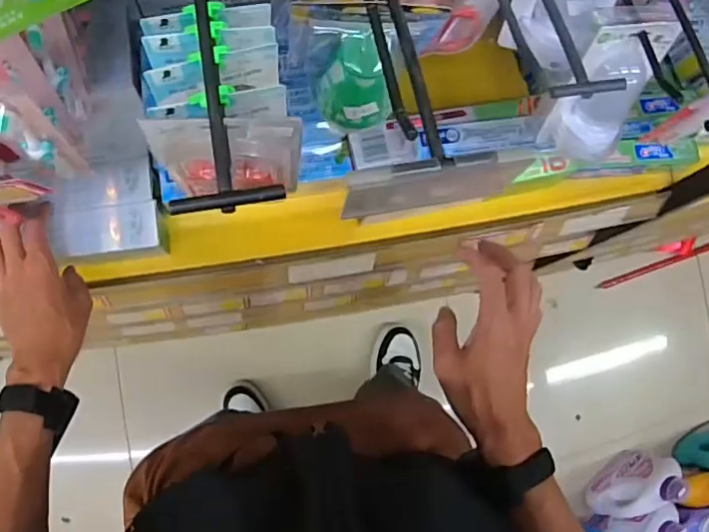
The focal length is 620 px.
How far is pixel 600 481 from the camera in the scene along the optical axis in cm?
133.6

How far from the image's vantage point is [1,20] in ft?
0.63

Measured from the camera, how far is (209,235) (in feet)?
1.96

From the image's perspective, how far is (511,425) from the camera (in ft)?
1.49

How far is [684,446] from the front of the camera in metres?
1.37

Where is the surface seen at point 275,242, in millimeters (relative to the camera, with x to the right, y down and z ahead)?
(-79, -24, 615)

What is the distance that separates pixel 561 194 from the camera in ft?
2.10

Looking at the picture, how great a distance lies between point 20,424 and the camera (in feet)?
1.33

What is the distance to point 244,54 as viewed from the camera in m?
0.30

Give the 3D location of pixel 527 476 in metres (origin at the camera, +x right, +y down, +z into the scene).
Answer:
(0.135, 0.160, 0.434)

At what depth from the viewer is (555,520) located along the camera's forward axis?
1.381 feet
